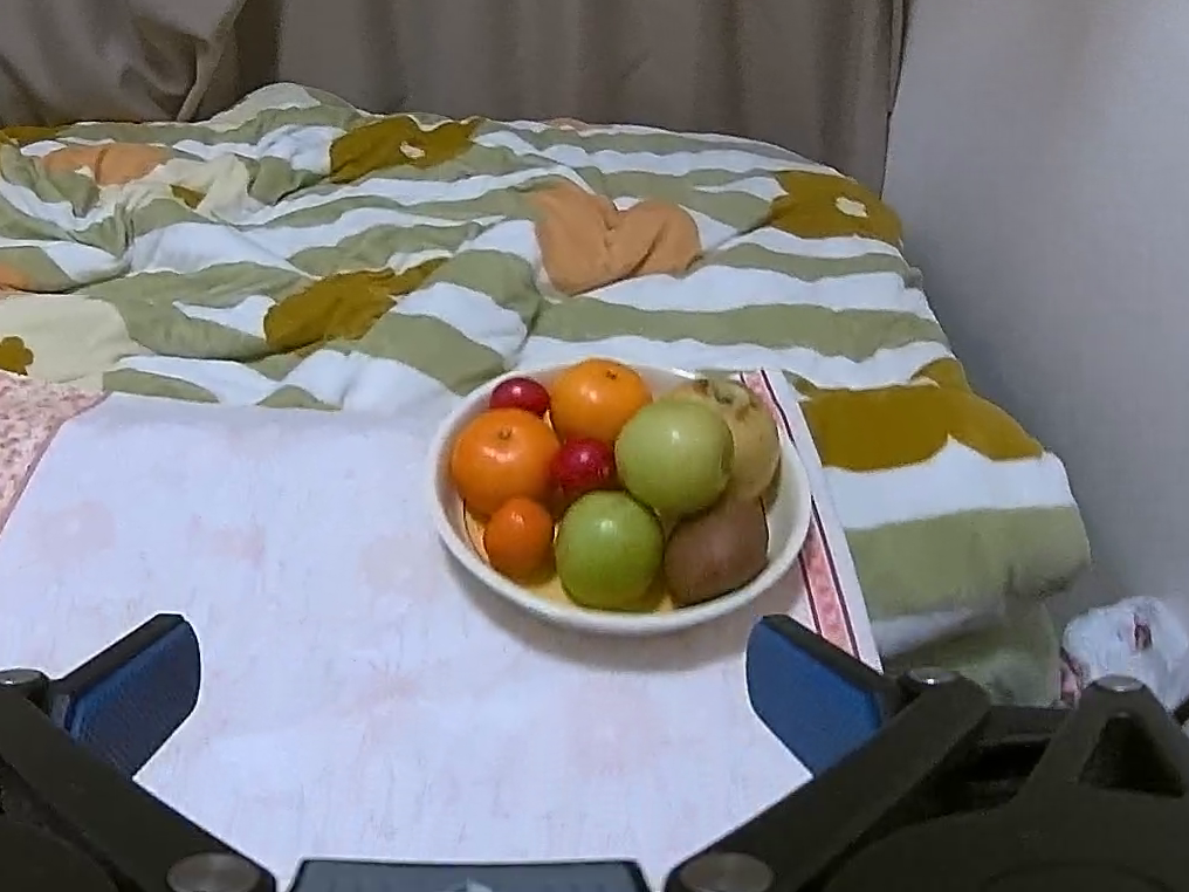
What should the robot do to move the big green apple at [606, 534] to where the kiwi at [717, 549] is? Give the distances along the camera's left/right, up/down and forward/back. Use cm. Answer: Right by 4.9 cm, down by 0.6 cm, back by 1.5 cm.
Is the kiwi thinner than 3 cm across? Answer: No.
